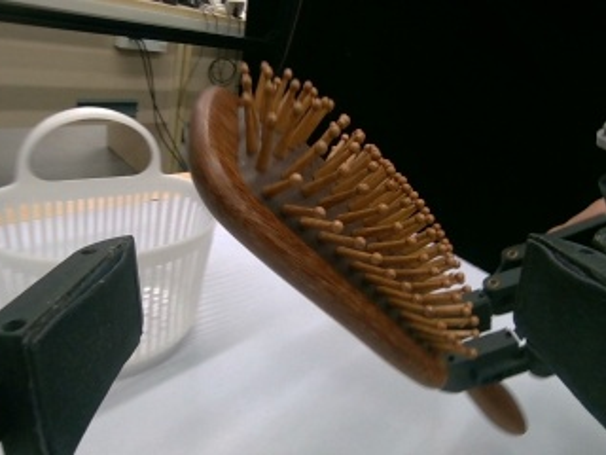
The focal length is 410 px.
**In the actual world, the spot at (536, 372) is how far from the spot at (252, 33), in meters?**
About 1.377 m.

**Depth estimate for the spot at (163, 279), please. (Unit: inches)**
About 9.4 in.

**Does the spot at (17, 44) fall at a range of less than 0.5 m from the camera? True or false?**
False.

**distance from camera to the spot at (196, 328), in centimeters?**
About 30.6 cm.

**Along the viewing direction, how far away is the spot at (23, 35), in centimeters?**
About 111.4 cm.

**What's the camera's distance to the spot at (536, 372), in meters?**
About 0.183 m.

